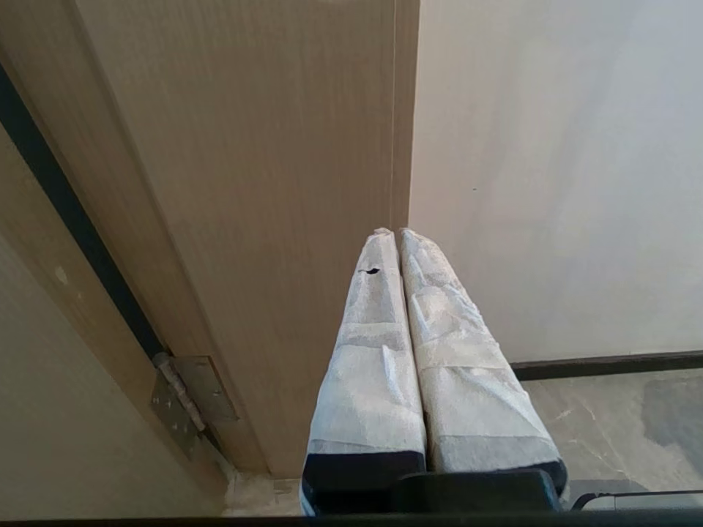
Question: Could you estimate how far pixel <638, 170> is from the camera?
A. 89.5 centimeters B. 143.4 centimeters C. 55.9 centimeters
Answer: C

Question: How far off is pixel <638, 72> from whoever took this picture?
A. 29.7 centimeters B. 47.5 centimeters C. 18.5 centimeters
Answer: B

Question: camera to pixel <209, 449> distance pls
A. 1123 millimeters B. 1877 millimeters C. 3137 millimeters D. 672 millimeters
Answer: D

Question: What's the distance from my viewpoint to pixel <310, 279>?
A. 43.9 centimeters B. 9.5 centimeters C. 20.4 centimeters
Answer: A

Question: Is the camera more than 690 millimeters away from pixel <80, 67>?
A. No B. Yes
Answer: A

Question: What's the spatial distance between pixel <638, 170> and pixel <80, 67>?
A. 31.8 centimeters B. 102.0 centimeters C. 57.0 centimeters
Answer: C

